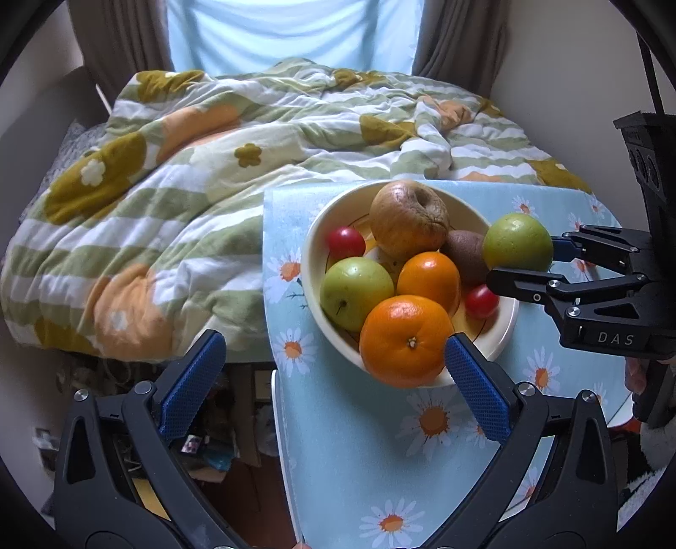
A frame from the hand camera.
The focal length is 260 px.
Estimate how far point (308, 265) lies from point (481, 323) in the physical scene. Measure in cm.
16.5 centimetres.
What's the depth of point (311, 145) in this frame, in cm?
61.3 centimetres.
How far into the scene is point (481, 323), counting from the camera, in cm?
20.8 centimetres.
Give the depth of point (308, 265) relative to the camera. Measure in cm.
20.2 centimetres.
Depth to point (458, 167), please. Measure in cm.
63.9 centimetres.
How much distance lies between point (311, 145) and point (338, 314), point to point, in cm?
54.5 centimetres.
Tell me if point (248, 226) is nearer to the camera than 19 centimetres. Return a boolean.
False
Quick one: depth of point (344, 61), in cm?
111.6 centimetres.
